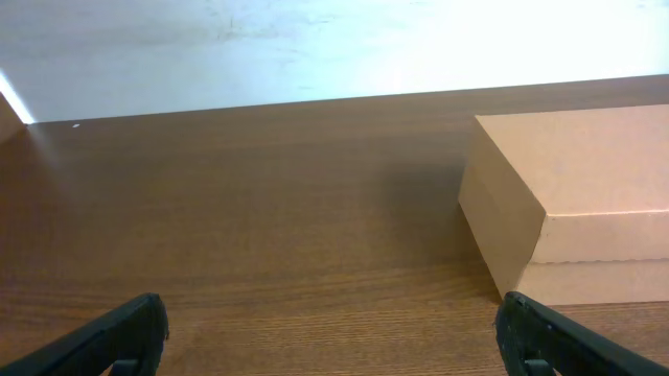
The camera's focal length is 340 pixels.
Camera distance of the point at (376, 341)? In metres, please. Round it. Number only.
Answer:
0.25
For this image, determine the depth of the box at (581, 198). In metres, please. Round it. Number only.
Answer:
0.21
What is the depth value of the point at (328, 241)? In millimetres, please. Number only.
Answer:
333
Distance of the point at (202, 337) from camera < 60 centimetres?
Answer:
Yes.
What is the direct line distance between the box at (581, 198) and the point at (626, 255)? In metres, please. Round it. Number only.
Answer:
0.05
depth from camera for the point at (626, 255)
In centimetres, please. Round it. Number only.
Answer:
22
